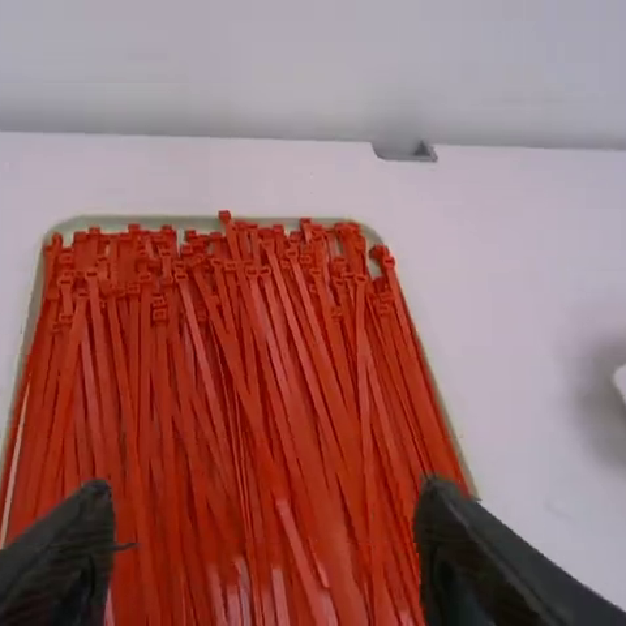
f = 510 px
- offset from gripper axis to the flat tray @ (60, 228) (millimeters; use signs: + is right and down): -152, 35
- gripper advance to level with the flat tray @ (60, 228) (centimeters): 30.1
